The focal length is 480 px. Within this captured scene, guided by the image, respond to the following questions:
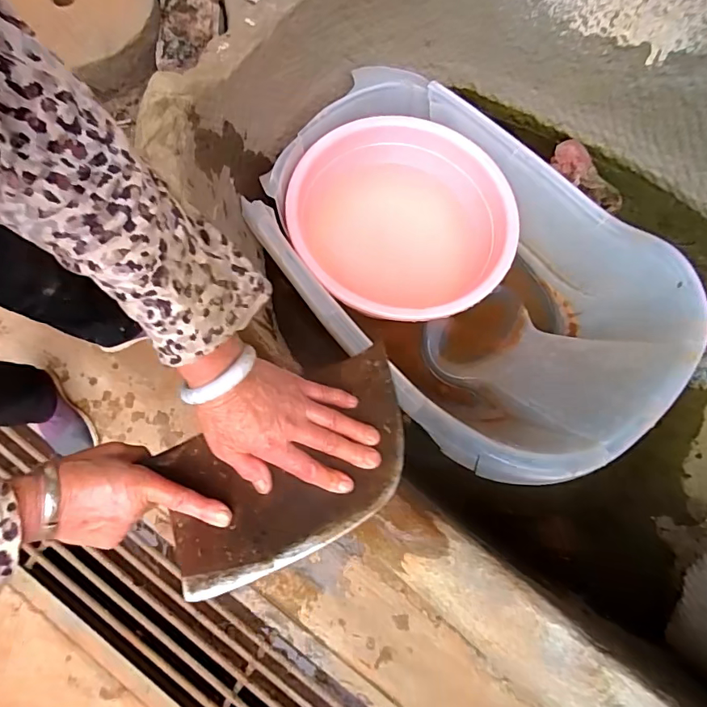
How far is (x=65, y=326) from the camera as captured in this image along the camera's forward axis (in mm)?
832

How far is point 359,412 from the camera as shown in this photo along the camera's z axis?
0.453m

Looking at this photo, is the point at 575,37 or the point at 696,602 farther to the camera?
the point at 575,37

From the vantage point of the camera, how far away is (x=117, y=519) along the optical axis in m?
0.390

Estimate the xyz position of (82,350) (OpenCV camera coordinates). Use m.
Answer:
(-0.613, -0.008, 1.028)

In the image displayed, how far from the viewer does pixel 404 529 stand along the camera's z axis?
414mm

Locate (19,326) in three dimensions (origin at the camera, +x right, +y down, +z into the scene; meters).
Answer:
(-0.772, -0.064, 1.037)

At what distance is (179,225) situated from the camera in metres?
0.316

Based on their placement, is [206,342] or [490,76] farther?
[490,76]

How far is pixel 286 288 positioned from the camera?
3.227ft

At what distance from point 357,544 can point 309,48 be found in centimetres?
96.4

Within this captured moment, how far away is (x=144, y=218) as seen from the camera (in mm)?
282

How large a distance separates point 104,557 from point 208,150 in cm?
86.3

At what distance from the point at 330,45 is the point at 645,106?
0.566 metres

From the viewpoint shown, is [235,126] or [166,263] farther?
[235,126]

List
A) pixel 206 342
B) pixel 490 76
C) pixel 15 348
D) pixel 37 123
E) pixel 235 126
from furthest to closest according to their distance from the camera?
pixel 15 348
pixel 490 76
pixel 235 126
pixel 206 342
pixel 37 123

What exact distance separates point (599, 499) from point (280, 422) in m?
0.721

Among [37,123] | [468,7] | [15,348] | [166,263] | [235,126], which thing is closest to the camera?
[37,123]

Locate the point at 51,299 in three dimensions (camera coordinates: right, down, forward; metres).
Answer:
(-0.485, -0.087, 0.721)

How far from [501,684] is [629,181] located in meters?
1.066

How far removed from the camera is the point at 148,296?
1.005 ft

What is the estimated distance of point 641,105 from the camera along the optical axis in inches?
33.99

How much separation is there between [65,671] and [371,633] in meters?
0.623
